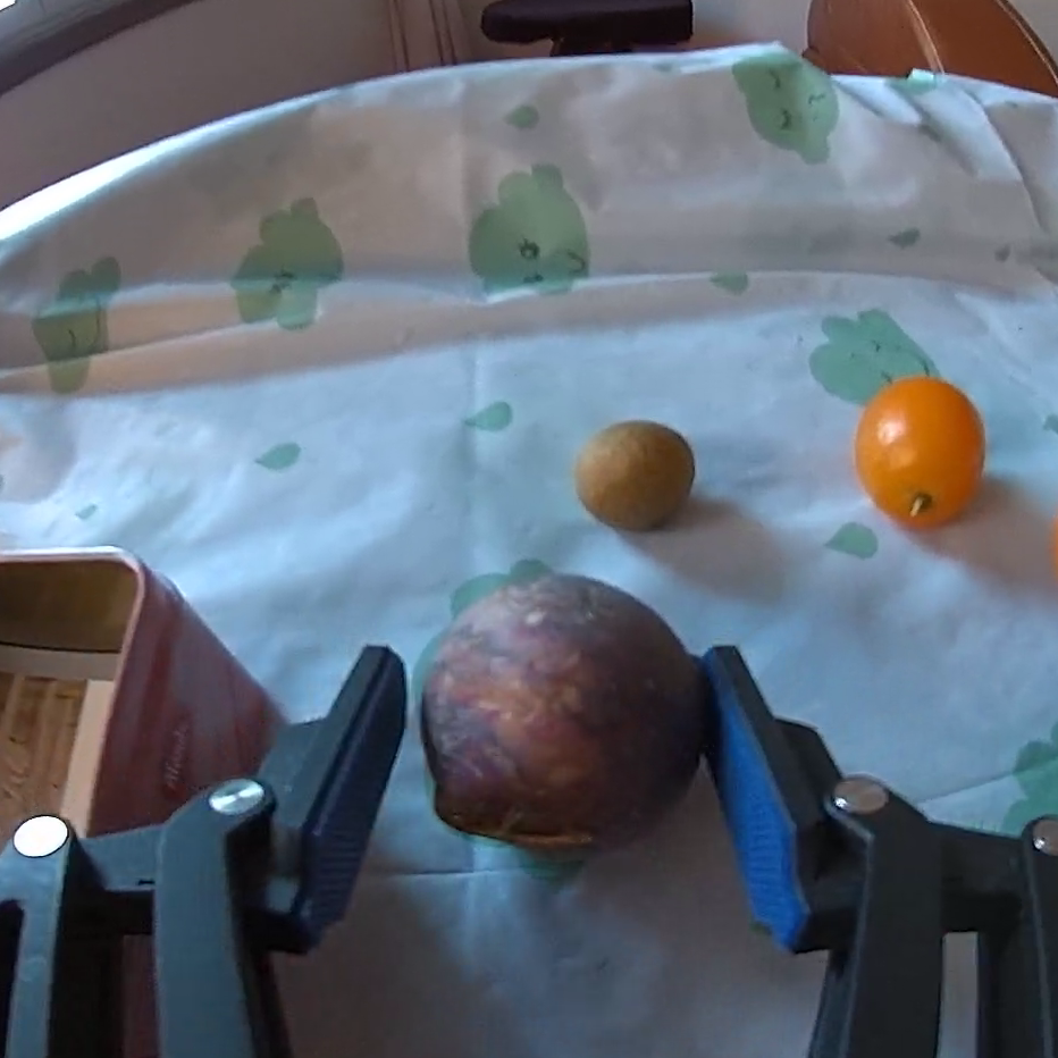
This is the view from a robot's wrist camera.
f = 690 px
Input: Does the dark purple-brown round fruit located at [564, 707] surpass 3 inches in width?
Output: nope
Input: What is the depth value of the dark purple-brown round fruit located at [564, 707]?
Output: 3.6 inches
